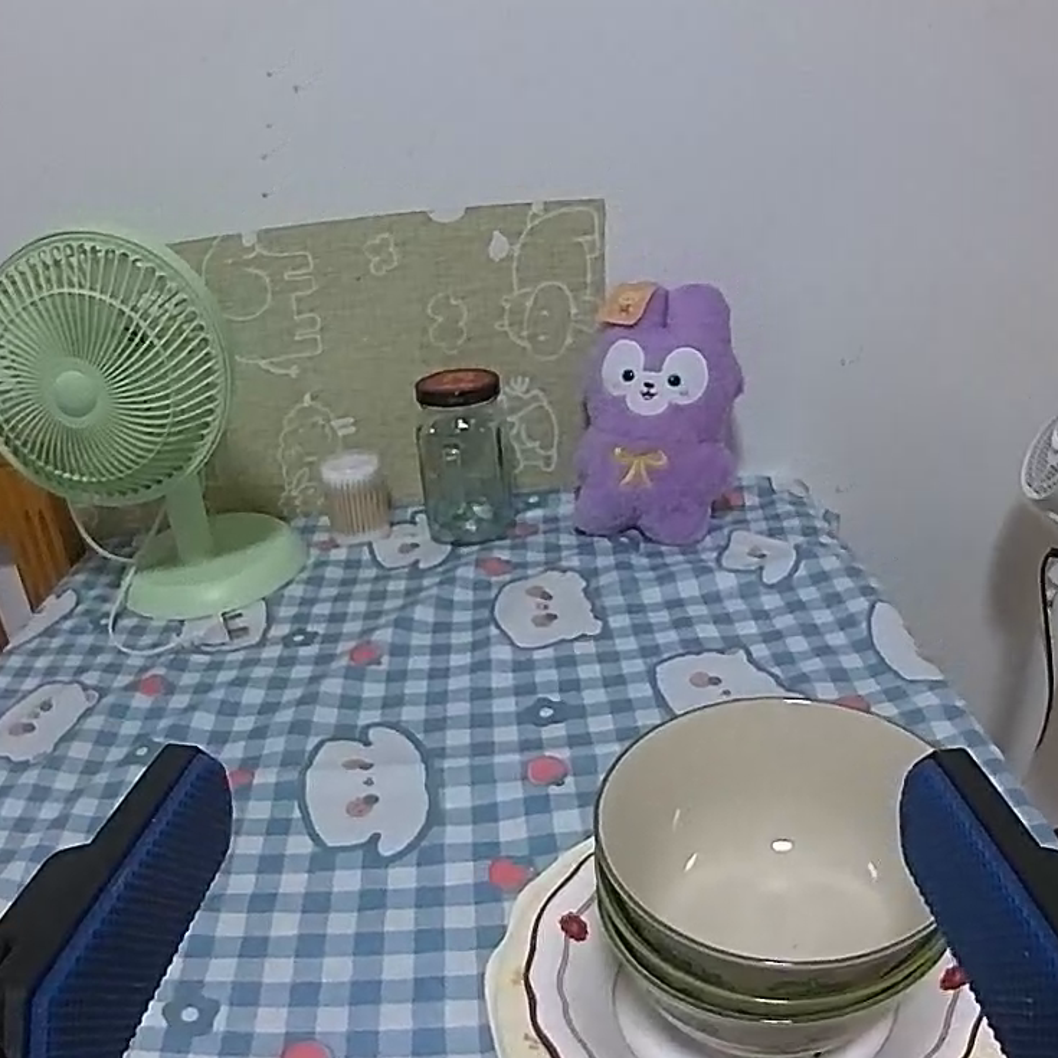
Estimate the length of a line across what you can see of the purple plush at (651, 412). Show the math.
Real size ≈ 12.9 cm
Edges: (583, 409), (734, 417)
Size in pixels = √((734 - 583)² + (417 - 409)²) = 151 px
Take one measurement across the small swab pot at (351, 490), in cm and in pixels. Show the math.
Real size ≈ 7.9 cm
Edges: (345, 451), (365, 536)
Size in pixels = √((365 - 345)² + (536 - 451)²) = 87 px
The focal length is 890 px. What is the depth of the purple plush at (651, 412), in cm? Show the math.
Distance = focal length · real size / size in pixels = 890 · 12.9 / 151 = 76.0 cm
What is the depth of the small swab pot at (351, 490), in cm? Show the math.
Distance = focal length · real size / size in pixels = 890 · 7.9 / 87 = 80.8 cm
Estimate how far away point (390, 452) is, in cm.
83.3
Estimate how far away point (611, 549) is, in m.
0.733
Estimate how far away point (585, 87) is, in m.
0.711
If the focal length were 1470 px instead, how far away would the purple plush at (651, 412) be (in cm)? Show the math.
Distance = focal length · real size / size in pixels = 1470 · 12.9 / 151 = 125.6 cm
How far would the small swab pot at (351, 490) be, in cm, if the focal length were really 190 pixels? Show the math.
Distance = focal length · real size / size in pixels = 190 · 7.9 / 87 = 17.3 cm
